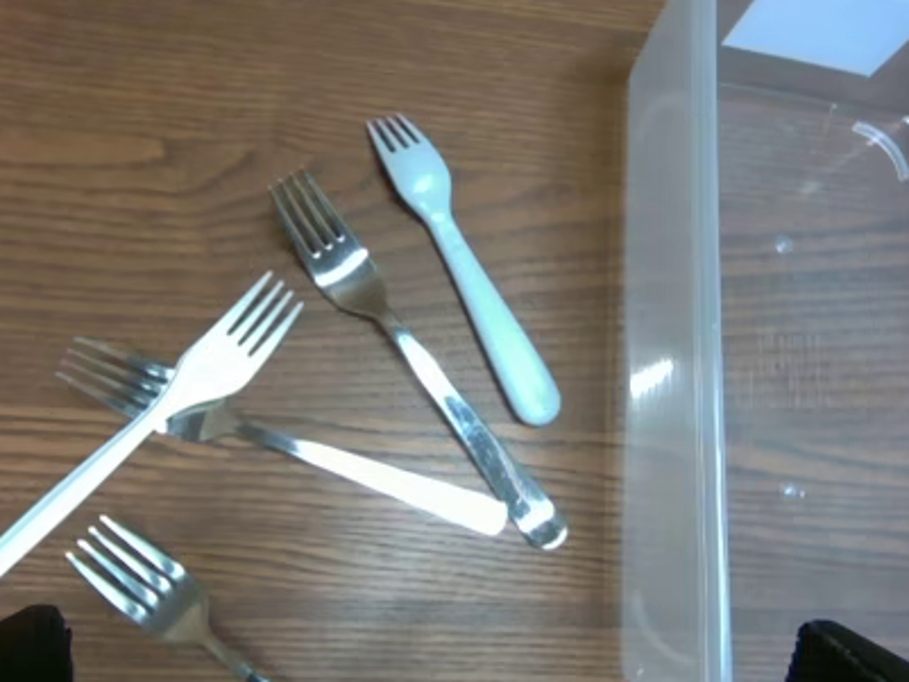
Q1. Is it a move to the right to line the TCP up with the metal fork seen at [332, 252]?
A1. nope

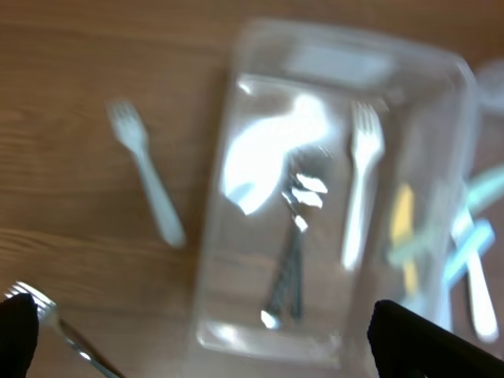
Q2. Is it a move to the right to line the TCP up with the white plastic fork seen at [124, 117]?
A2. nope

